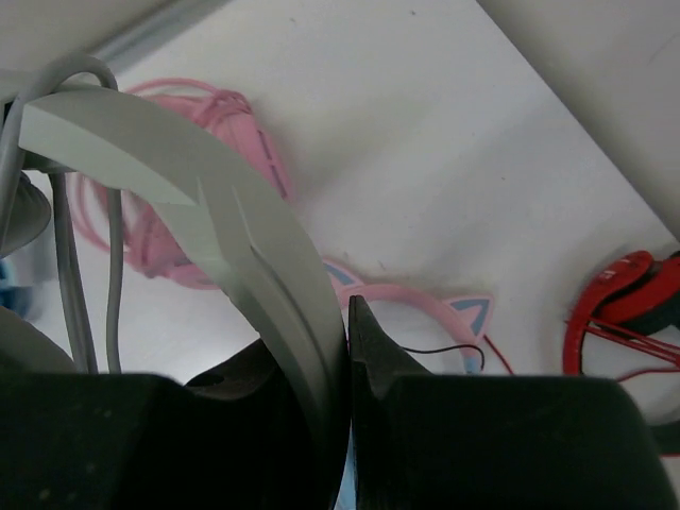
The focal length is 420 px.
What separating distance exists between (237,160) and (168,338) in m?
0.358

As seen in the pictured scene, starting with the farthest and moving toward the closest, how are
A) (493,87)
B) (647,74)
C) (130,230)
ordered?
(493,87), (647,74), (130,230)

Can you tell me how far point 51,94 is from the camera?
0.283 ft

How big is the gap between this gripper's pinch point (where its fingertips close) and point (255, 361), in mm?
64

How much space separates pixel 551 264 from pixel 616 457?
1.451 ft

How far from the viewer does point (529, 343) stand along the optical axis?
0.419 meters

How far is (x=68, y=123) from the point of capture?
7.9 cm

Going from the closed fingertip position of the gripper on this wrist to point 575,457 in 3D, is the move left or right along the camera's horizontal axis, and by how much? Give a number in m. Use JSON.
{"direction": "right", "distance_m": 0.023}

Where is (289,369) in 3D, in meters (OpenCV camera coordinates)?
(-0.012, 0.023, 0.083)

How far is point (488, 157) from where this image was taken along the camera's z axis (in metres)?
0.440

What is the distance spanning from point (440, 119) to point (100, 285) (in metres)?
0.386

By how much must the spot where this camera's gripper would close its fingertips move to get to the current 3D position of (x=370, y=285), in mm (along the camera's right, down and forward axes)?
(26, 12, 245)

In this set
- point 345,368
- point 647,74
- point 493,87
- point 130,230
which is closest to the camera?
point 345,368

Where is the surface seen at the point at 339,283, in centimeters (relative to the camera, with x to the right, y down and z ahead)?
(-0.9, 3.0, 39.7)

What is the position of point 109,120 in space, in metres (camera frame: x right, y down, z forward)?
(-0.048, -0.027, 0.083)

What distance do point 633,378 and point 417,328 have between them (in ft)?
0.741

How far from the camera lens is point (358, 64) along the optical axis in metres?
0.447

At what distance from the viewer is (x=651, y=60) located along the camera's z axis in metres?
0.357

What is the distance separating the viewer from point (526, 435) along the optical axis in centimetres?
3.1

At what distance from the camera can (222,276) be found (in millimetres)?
81

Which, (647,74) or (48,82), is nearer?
(48,82)

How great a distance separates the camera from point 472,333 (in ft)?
1.249

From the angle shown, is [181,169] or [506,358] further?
[506,358]

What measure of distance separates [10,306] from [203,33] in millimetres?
333

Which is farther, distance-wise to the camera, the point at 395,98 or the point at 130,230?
the point at 395,98

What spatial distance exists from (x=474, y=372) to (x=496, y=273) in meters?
0.107

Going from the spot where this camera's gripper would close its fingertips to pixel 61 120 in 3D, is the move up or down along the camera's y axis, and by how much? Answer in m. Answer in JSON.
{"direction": "up", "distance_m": 0.044}
